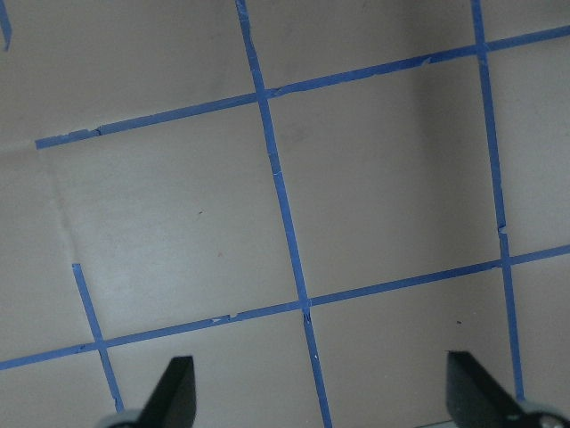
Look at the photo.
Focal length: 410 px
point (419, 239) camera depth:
47.2 centimetres
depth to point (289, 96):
44.1 centimetres
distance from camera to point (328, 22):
42.7 centimetres
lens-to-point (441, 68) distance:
43.8 centimetres
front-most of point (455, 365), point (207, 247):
Point (455, 365)
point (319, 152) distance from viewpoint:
45.2 centimetres
